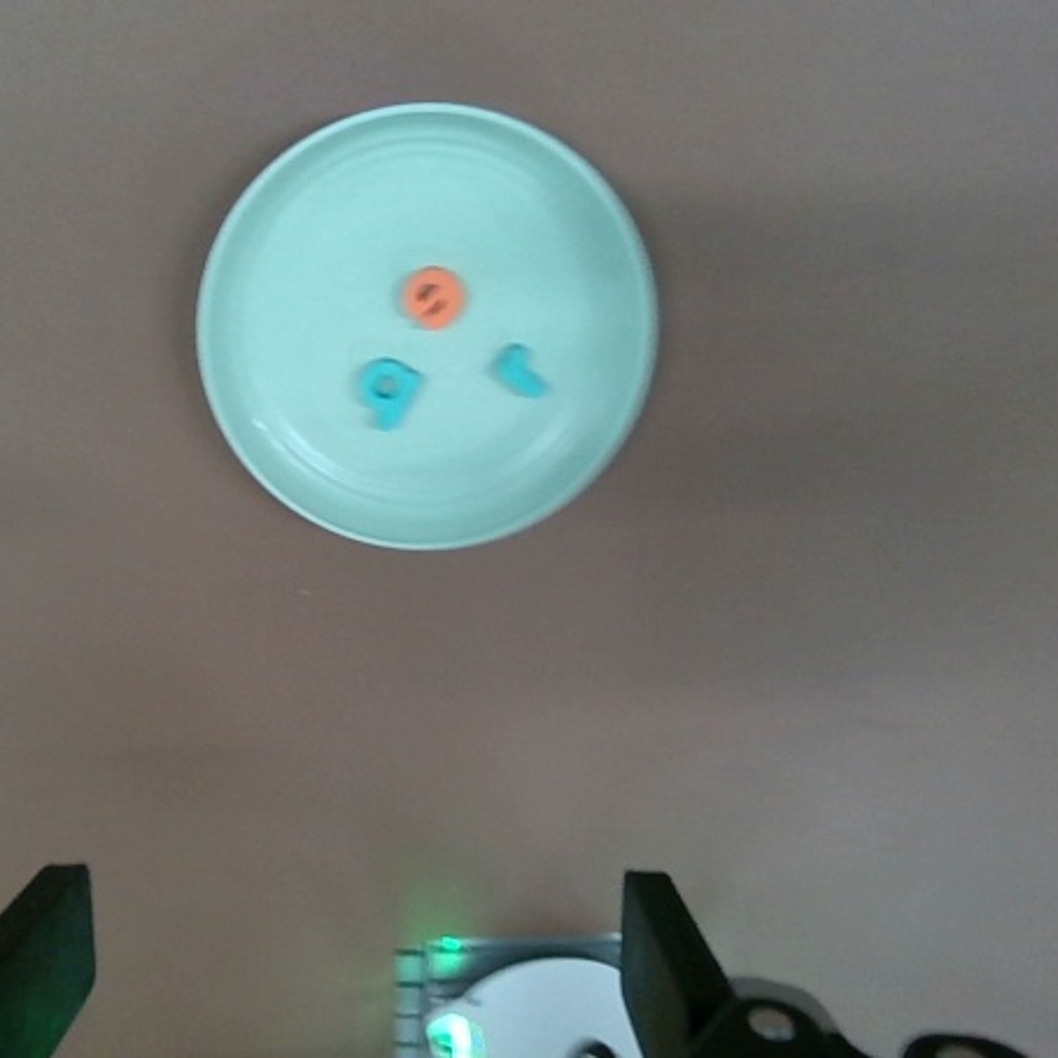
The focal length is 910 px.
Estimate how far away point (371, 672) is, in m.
0.518
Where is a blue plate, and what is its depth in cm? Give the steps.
Pixel: (401, 432)
Edge pixels: (199, 327), (656, 327)
Size in pixels = 656 − 199 = 457 px
Actual size ≈ 19.8 cm
Distance from the camera = focal length × actual size ÷ size in pixels = 910 × 19.8 ÷ 457 = 39.4 cm
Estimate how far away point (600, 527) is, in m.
0.476
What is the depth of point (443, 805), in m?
0.574
